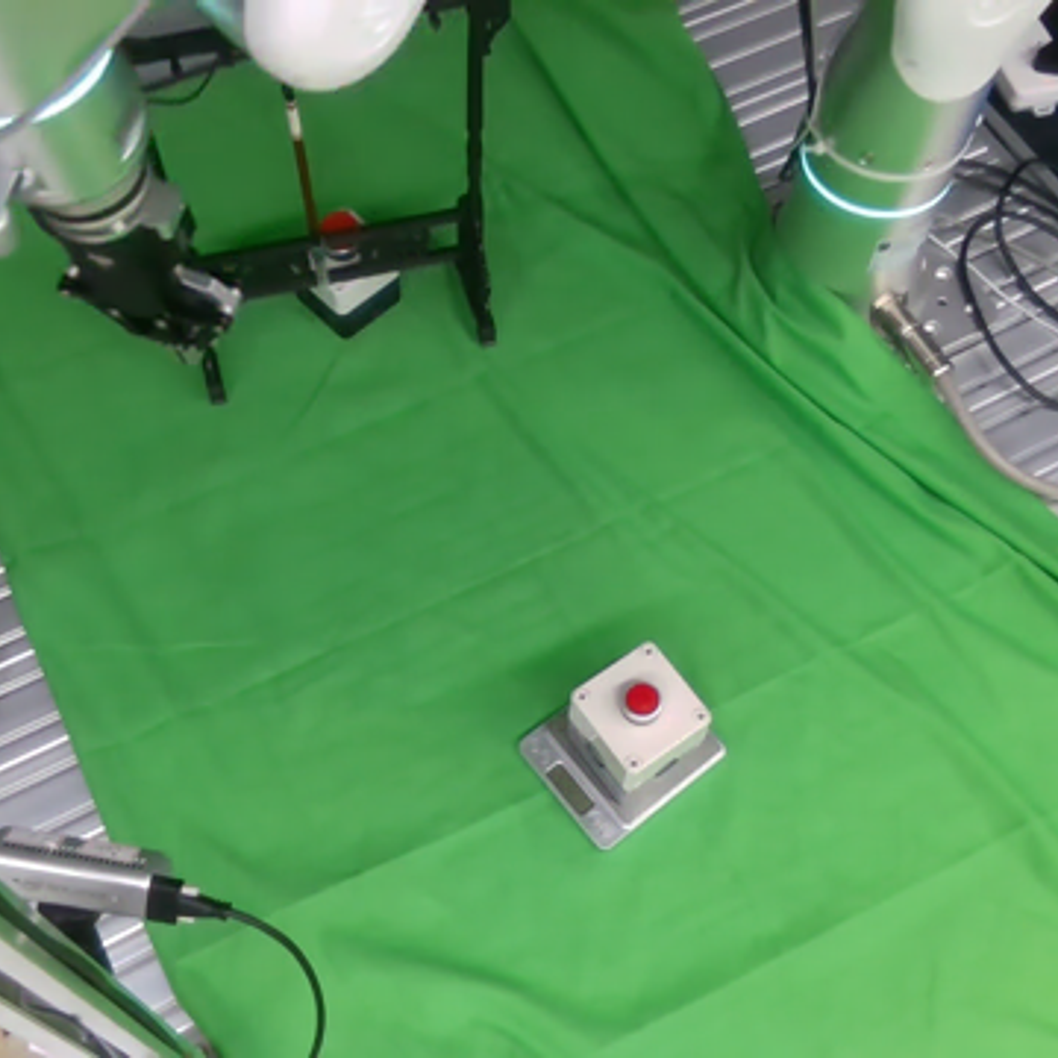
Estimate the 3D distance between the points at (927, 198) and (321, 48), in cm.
63.3
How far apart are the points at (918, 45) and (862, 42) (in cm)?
6.0
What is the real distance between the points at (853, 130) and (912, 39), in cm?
11.0
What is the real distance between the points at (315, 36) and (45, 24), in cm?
13.0
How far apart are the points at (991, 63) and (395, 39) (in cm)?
52.1
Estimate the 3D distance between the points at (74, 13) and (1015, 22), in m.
0.622
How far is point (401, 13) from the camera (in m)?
0.612
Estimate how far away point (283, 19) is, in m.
0.573
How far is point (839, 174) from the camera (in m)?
1.063
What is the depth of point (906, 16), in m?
0.900
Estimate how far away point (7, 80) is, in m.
0.623
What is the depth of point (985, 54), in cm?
94.0
